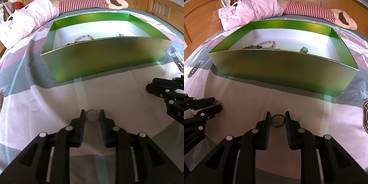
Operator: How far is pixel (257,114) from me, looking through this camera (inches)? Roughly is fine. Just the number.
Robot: 5
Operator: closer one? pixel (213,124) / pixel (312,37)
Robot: pixel (213,124)
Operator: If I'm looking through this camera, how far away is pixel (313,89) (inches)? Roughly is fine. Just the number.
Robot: 6
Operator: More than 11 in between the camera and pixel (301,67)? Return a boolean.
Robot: false
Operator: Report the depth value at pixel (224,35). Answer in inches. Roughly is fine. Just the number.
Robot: 16
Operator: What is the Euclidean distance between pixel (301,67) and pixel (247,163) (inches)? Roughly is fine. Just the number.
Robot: 5
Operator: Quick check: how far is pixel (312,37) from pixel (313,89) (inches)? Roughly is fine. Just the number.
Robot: 8
